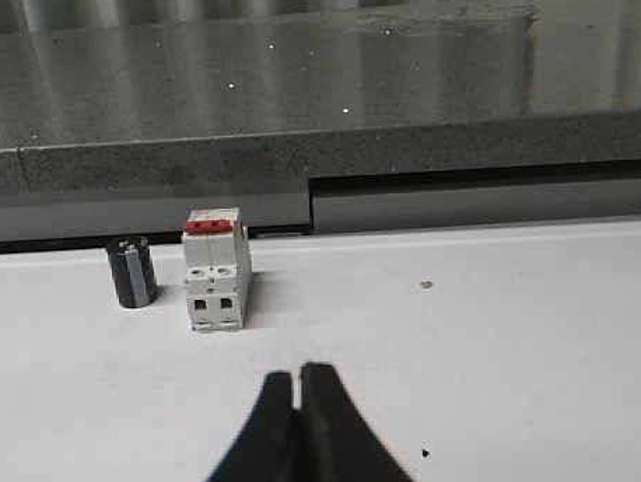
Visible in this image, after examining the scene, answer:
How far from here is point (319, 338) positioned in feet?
1.487

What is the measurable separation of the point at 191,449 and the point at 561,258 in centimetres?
31.0

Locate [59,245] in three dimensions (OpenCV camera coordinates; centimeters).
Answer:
(-22.9, 0.4, 59.8)

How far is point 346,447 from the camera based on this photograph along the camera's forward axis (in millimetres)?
86

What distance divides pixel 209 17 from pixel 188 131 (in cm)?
60.5

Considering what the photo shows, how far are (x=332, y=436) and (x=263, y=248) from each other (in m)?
0.482

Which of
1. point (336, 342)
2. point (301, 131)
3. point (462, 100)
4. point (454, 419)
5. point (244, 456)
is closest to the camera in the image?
point (244, 456)

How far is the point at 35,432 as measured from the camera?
1.280 feet

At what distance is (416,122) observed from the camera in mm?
547

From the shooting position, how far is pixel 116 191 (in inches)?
22.57

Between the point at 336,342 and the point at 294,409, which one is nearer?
the point at 294,409

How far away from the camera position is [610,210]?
1.909 feet

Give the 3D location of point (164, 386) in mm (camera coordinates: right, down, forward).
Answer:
(-95, 88, 419)

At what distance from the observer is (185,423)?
15.30 inches

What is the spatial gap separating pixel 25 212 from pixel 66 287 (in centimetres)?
10.1

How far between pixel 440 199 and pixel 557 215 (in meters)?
0.098

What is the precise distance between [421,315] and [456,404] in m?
0.090

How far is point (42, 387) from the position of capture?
0.426m

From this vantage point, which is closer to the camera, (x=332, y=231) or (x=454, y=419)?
(x=454, y=419)

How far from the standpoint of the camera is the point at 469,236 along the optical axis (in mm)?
566

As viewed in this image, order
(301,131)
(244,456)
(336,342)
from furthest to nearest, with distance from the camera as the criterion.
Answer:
(301,131) > (336,342) > (244,456)

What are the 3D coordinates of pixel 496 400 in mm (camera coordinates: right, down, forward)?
(98, 88, 391)
